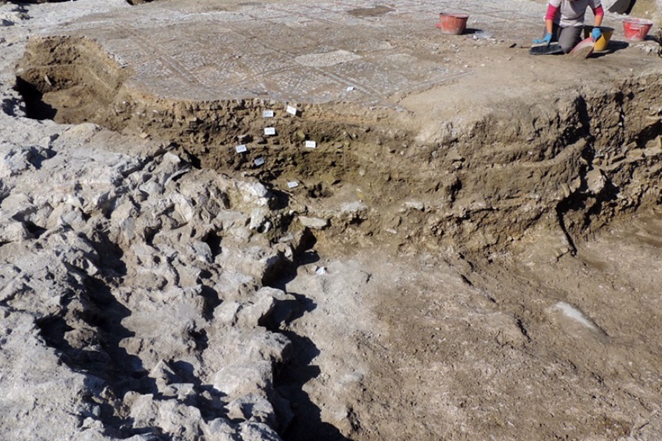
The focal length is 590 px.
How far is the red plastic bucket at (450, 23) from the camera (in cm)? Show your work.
Opposite edges: (437, 24), (466, 24)
Actual size: about 31.3 cm
Apparent size = 466 - 437 = 29 px
Depth = focal length * actual size / apparent size = 590 * 31.3 / 29 = 636.8 cm
